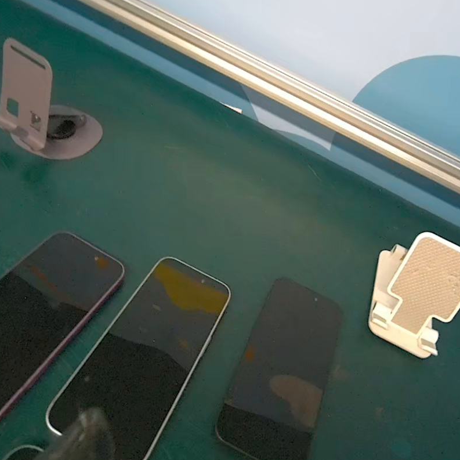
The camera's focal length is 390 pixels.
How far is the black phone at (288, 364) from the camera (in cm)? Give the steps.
Real span ≈ 14.5 cm
Edges: (254, 459), (315, 293)
Span in pixels = √((315 - 254)² + (459 - 293)²) = 177 px
Depth = focal length × real span / span in pixels = 390 × 14.5 / 177 = 31.9 cm
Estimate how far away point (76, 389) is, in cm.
26.6
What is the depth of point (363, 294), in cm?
41.0
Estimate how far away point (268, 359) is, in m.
0.323
